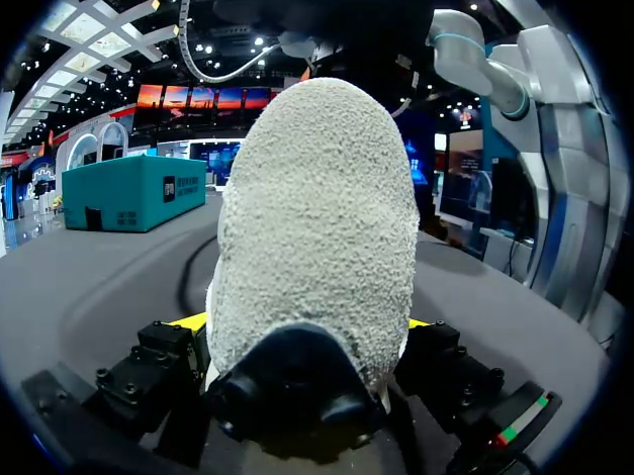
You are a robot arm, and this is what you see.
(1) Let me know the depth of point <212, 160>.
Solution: About 515.6 cm from the camera.
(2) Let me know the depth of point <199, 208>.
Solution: About 54.4 cm from the camera.
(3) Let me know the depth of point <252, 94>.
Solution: About 479.6 cm from the camera.
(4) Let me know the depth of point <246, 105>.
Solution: About 487.8 cm from the camera.
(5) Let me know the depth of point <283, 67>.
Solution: About 443.5 cm from the camera.
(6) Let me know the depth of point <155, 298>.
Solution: About 13.9 cm from the camera.
